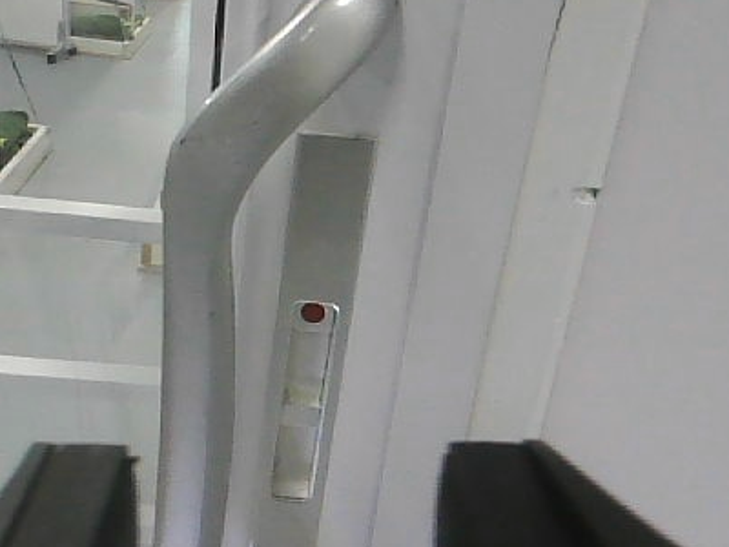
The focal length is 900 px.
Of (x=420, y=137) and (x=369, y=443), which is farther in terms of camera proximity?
(x=369, y=443)

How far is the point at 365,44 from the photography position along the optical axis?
0.839 ft

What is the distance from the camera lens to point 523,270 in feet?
1.099

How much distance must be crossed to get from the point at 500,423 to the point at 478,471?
266 mm

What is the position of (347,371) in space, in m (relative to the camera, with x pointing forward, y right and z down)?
(0.347, -0.007, 0.038)

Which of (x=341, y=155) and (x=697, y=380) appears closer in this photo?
(x=341, y=155)

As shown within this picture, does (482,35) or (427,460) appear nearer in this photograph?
(482,35)

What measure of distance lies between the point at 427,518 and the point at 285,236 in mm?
144

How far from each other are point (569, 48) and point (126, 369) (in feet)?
0.726

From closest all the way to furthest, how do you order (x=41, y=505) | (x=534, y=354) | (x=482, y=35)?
(x=41, y=505)
(x=482, y=35)
(x=534, y=354)

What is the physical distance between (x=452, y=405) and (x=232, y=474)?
0.091 m

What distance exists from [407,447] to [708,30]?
188mm

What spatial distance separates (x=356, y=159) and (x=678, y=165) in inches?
4.47

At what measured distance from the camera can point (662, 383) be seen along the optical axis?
36.3cm

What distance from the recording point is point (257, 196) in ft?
1.024

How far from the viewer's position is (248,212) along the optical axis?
316 mm

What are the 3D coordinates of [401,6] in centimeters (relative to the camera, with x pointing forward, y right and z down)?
(29.0, 1.2, -8.6)

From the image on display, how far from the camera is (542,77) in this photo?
0.305 m

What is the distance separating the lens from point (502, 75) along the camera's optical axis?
0.303 metres

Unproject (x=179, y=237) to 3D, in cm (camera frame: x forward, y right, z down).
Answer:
(25.8, -5.4, -1.0)

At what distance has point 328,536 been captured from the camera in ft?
1.240

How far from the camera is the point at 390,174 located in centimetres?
31.3

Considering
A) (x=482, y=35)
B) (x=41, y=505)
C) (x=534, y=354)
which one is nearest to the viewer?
(x=41, y=505)
